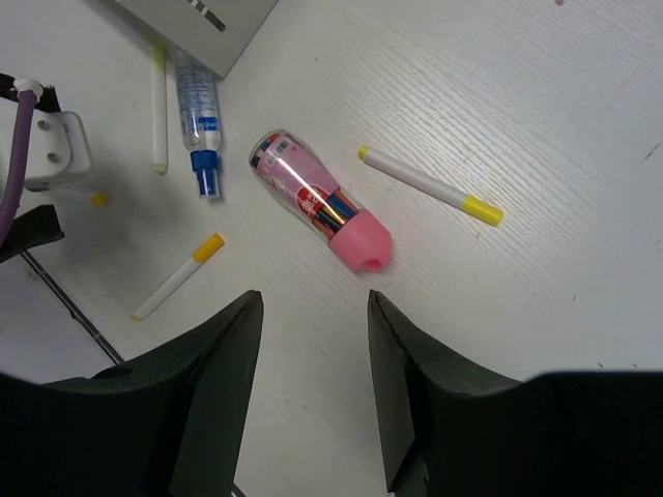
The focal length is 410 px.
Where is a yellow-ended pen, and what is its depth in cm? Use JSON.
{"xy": [376, 159], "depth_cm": 32.5}
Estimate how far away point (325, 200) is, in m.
0.30
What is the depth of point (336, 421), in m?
0.35
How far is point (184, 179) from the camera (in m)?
0.38
